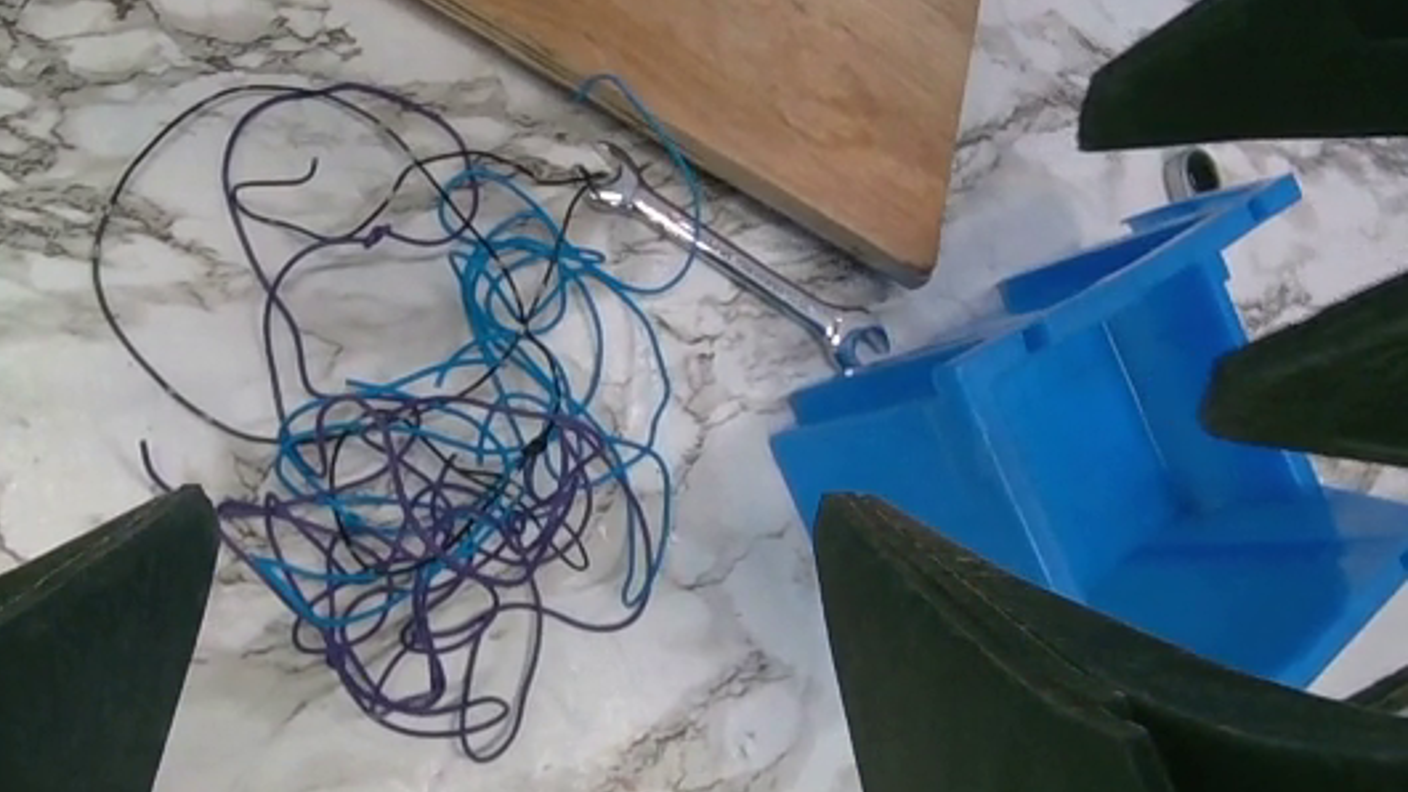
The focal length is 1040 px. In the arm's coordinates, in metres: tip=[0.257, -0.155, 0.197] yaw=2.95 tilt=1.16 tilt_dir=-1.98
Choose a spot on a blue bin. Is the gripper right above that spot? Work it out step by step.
Blue bin: at (1040, 437)
Going straight down, the gripper lands at: (273, 582)
Offset right in the picture ≈ 0.327 m
Offset up in the picture ≈ 0.069 m
Picture right, in the arm's axes = (cos(yaw), sin(yaw)) = (cos(2.95), sin(2.95)) = (-0.982, 0.190)
Picture up, in the arm's axes = (-sin(yaw), cos(yaw)) = (-0.190, -0.982)
Move = offset right × picture right + offset up × picture up = 0.327 × (-0.982, 0.190) + 0.069 × (-0.190, -0.982) = (-0.334, -0.006) m
Target = tip + move = (0.257, -0.155) + (-0.334, -0.006) = (-0.077, -0.161) m
Length of the move = √((-0.334)² + (-0.006)²) = 0.334 m
Lined up (within 0.02 m)? 0.334 ≥ 0.02, so no
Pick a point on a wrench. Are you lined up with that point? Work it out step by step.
Wrench: at (851, 336)
Going straight down, the gripper lands at: (273, 582)
Offset right in the picture ≈ 0.221 m
Offset up in the picture ≈ 0.101 m
Picture right, in the arm's axes = (cos(yaw), sin(yaw)) = (cos(2.95), sin(2.95)) = (-0.982, 0.190)
Picture up, in the arm's axes = (-sin(yaw), cos(yaw)) = (-0.190, -0.982)
Move = offset right × picture right + offset up × picture up = 0.221 × (-0.982, 0.190) + 0.101 × (-0.190, -0.982) = (-0.236, -0.057) m
Target = tip + move = (0.257, -0.155) + (-0.236, -0.057) = (0.021, -0.212) m
Length of the move = √((-0.236)² + (-0.057)²) = 0.243 m
Lined up (within 0.02 m)? 0.243 ≥ 0.02, so no
